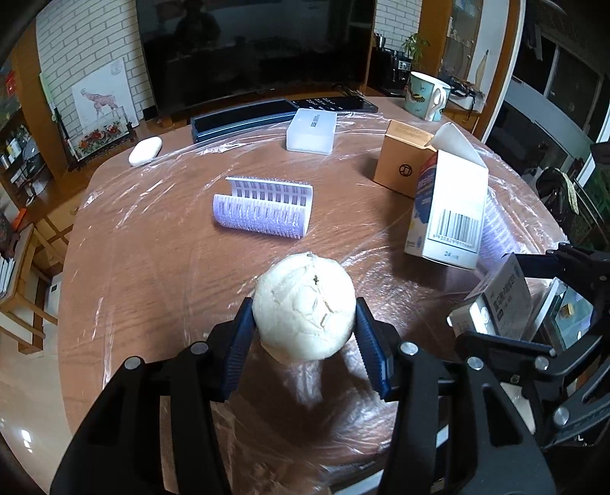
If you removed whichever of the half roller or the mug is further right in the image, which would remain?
the half roller
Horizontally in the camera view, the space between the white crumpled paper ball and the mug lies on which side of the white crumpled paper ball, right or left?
right
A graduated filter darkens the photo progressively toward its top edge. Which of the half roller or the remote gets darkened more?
the remote
